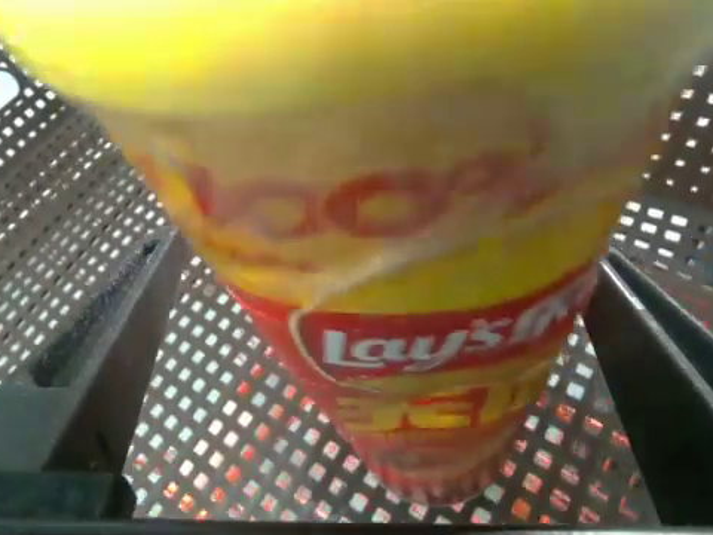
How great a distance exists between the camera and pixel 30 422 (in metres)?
0.07

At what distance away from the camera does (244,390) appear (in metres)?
0.24

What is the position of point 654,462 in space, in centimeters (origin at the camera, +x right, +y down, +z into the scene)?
(5.5, 3.6, 9.1)

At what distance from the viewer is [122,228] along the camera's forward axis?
304 millimetres

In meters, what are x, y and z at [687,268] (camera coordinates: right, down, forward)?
(0.151, 0.000, 0.229)

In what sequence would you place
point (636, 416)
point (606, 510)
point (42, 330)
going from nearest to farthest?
1. point (636, 416)
2. point (606, 510)
3. point (42, 330)

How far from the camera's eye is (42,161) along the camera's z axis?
34.1 cm

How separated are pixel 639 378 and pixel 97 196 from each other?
0.33 m

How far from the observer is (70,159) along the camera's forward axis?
1.123 feet

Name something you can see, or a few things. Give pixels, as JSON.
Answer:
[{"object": "chip canister", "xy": [438, 342]}]

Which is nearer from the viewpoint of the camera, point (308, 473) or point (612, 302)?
point (612, 302)

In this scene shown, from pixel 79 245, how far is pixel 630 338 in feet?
1.01

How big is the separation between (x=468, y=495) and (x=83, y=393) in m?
0.15

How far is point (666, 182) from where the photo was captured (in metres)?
0.24

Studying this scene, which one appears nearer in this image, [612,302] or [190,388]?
[612,302]

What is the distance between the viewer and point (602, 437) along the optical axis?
20.2cm

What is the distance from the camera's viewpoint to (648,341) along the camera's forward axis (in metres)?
0.09

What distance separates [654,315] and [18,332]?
319mm
